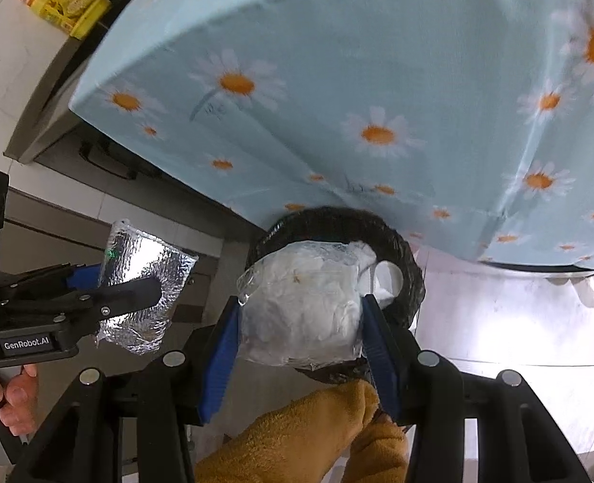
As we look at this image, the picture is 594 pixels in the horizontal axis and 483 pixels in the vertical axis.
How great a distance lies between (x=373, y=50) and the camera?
4.34 inches

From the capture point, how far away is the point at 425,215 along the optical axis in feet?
1.02

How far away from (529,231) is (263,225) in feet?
1.33

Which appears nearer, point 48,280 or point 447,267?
point 48,280

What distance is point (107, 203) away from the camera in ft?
2.30

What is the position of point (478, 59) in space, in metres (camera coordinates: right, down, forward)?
(0.080, -0.079, 0.092)

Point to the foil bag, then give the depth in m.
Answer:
(144,256), 0.166 m

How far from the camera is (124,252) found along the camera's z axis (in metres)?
0.16

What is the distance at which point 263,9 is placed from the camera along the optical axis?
97 mm

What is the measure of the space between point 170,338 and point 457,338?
980 millimetres

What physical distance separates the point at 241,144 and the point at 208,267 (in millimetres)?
939

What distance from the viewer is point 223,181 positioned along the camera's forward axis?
0.35m

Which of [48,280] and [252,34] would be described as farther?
[48,280]

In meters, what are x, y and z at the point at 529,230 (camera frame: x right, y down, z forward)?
(0.259, -0.010, 0.252)

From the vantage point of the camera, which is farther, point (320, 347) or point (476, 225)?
point (476, 225)

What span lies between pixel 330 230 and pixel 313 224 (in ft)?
0.10

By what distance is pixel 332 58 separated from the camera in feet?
0.40

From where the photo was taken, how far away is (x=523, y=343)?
64.3 cm

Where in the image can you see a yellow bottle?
[63,10]
